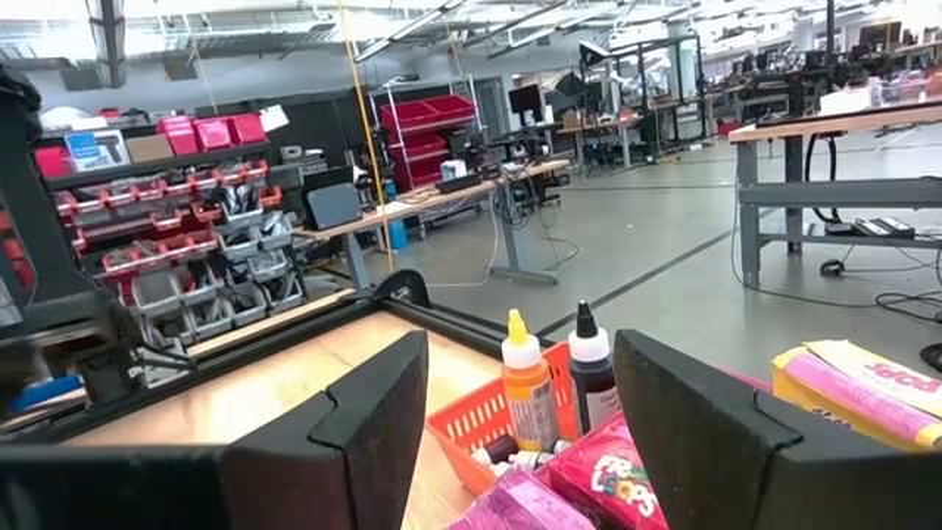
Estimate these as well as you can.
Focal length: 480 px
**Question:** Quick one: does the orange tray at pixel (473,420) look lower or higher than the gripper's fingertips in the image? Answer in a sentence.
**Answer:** The orange tray at pixel (473,420) is lower in the image.

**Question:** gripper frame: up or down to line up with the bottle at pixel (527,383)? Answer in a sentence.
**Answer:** In the end effector's frame, the vertical direction toward the bottle at pixel (527,383) is down.

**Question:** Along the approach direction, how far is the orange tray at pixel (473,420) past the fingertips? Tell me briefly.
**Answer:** 21 centimeters ahead.

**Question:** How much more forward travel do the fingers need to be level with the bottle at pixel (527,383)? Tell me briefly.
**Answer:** 19 centimeters more.

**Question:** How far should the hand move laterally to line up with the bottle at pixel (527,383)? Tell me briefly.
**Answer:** Maybe 3 centimeters to the right.

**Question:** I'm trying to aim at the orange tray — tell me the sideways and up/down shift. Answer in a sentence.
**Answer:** 1 centimeter to the left and 18 centimeters down should do it.

